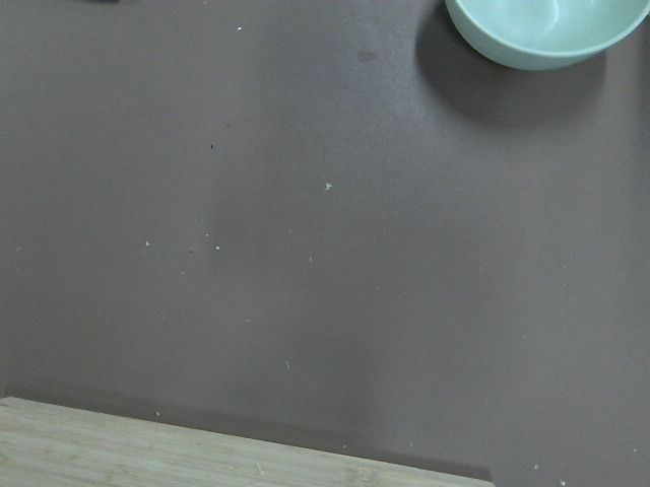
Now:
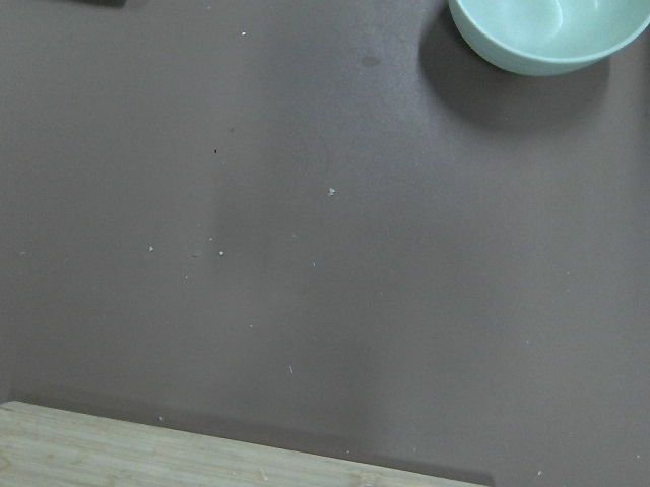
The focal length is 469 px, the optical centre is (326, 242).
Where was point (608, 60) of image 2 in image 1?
[605, 53]
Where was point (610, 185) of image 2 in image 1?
[607, 179]
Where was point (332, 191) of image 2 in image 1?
[328, 186]
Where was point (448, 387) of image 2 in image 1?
[445, 381]
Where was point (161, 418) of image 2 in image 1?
[158, 413]
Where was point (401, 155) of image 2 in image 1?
[398, 150]
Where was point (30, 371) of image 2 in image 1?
[27, 367]
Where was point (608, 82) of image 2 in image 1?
[605, 76]
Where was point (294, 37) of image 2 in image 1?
[290, 31]
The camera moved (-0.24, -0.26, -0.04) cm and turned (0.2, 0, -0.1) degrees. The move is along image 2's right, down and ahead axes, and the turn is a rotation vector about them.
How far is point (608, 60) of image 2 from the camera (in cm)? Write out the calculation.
In image 1: (605, 53)
Lens distortion: small
Corrected for the turn = (605, 53) rotated by (-0.2, 0, 0.1) degrees = (605, 55)
Parallax in y = 55 - 60 = -5 px, too small to triangulate
Depth ≈ 33.8 cm
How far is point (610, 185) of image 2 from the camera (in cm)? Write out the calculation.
In image 1: (607, 179)
Lens distortion: small
Corrected for the turn = (607, 179) rotated by (-0.2, 0, 0.1) degrees = (607, 181)
Parallax in y = 181 - 185 = -4 px, too small to triangulate
Depth ≈ 32.6 cm
